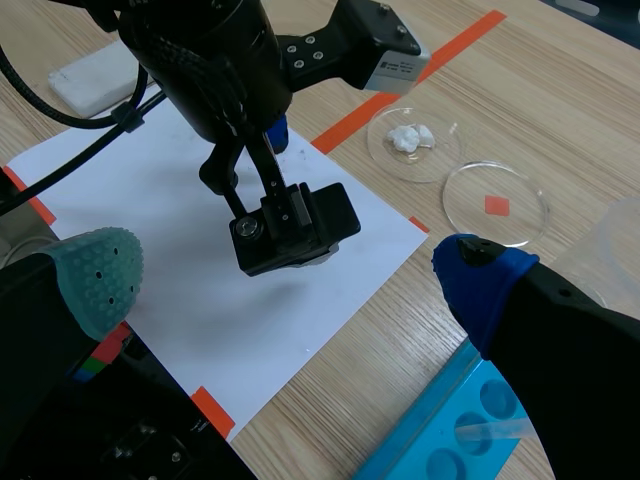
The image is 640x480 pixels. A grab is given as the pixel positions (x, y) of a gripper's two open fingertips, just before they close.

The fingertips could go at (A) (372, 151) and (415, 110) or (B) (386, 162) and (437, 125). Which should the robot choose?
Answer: B

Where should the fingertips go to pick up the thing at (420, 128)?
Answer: [[397, 123], [424, 159]]

